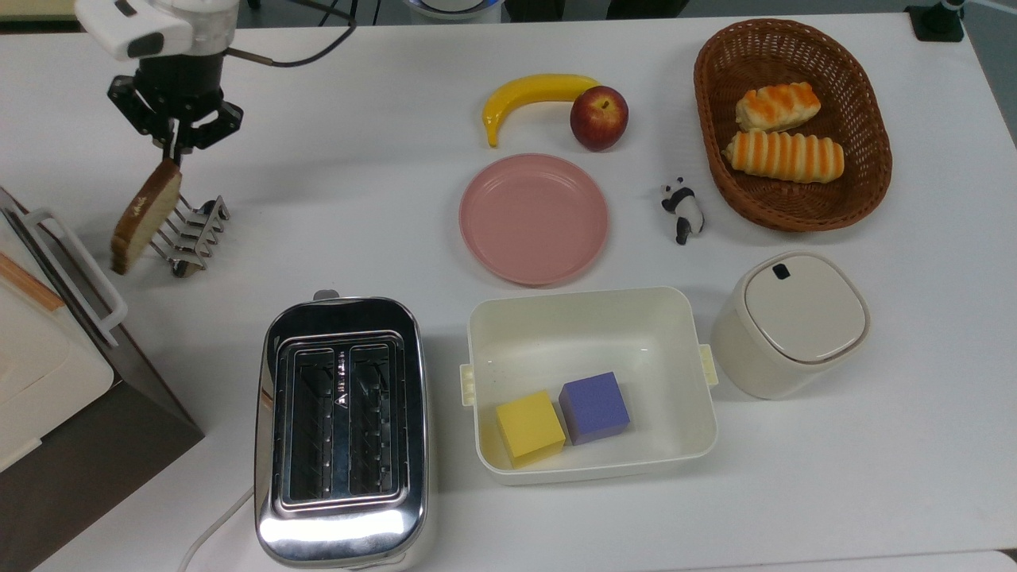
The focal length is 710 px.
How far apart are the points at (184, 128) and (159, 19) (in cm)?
15.4
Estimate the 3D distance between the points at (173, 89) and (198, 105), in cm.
4.7
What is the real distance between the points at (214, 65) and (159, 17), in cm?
8.1
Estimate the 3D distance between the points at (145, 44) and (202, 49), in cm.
5.1
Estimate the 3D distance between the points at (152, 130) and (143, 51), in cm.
15.8
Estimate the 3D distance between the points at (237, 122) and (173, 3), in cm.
15.7
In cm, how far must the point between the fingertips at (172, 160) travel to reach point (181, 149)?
3.0
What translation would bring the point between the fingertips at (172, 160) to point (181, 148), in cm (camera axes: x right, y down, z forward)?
2.0, -0.9, -2.1
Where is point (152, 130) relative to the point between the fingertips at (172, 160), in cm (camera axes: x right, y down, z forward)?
0.0, -2.4, -4.4
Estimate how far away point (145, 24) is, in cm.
59.8
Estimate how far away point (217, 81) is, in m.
0.703
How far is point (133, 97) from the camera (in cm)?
71.7
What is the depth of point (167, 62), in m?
0.653
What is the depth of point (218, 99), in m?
0.721
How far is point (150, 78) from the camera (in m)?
0.670
